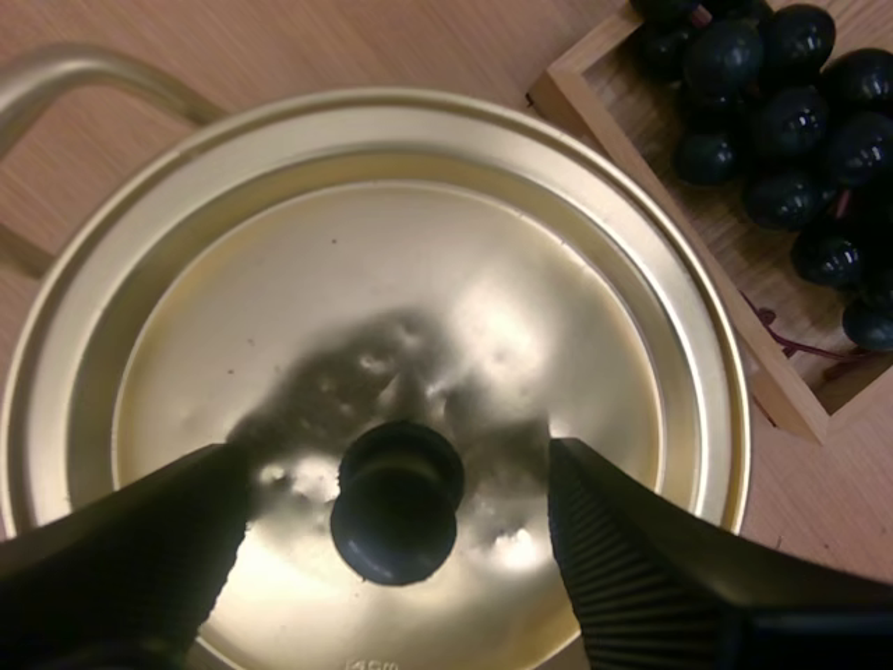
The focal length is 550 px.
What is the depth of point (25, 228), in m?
0.180
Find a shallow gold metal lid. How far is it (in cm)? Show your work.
Pixel: (339, 264)
Endpoints: (10, 379), (741, 379)
Apparent span = 741 - 10 = 731 px
Real span ~ 16.2 cm
Depth = focal length * real span / apparent span = 550 * 16.2 / 731 = 12.2 cm
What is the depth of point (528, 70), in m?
0.189
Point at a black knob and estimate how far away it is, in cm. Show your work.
Pixel: (401, 478)
Endpoints: (340, 495), (453, 512)
Apparent span = sqrt((453 - 340)**2 + (512 - 495)**2) = 114 px
Real span ~ 2.1 cm
Depth = focal length * real span / apparent span = 550 * 2.1 / 114 = 10.1 cm
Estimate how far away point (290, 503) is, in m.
0.125
